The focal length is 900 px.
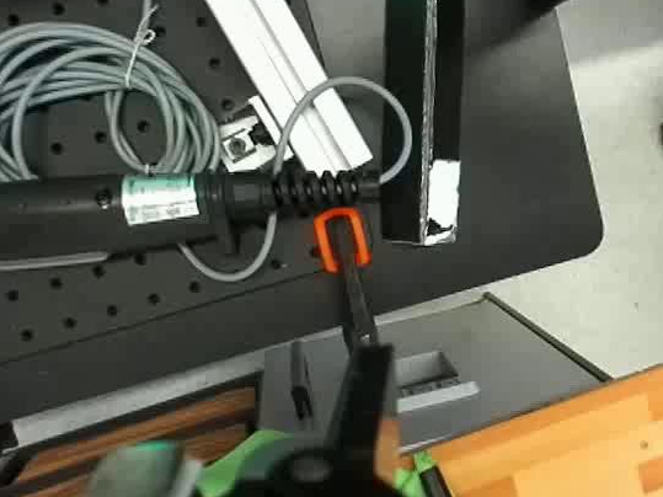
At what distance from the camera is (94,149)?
58.3 centimetres

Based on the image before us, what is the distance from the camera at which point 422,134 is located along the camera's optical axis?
57.0 cm

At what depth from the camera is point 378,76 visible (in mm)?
592

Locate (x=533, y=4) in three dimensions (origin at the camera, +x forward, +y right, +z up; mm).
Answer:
(590, 133, 162)

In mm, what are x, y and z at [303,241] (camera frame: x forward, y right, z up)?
(587, -17, 4)

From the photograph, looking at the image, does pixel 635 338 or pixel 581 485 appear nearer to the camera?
pixel 581 485

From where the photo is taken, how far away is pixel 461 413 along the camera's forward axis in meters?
0.820

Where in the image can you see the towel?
(240,463)

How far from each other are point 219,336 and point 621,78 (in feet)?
2.950

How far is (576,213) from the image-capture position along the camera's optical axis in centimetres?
60.3

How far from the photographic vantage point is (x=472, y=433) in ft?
2.495

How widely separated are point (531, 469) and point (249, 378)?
0.613 meters

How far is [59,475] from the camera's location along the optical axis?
114.5 cm

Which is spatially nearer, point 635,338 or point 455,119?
point 455,119

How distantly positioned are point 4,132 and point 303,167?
0.580ft

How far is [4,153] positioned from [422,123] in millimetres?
246

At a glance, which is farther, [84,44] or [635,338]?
[635,338]

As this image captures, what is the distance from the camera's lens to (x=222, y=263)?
1.928 feet
